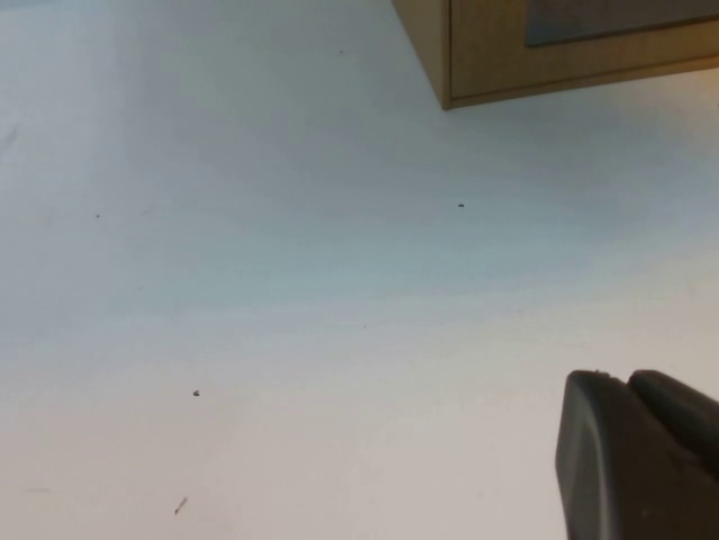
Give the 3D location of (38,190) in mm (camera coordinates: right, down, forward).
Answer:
(-182, -51, 399)

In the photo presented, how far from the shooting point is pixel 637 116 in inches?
15.96

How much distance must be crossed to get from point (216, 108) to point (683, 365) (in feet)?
1.064

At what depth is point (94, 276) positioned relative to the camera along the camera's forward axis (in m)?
0.338

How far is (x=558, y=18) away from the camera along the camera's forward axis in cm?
40.0

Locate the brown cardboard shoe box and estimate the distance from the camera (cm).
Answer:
(494, 52), 40.9 cm

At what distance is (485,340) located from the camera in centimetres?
28.6

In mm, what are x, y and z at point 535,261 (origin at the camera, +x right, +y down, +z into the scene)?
(86, -8, 320)

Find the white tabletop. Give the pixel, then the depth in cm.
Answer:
(280,280), 32.4 cm

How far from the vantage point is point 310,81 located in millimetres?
474

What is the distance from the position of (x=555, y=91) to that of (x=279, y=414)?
0.938 feet

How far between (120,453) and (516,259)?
0.629 ft

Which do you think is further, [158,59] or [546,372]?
[158,59]

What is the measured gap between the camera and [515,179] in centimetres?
36.9

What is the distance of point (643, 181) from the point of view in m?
0.358

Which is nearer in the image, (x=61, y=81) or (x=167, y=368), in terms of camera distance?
(x=167, y=368)

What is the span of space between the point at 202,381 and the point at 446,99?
0.798 ft

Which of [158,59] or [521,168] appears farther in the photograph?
[158,59]

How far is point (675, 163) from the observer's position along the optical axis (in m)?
0.367
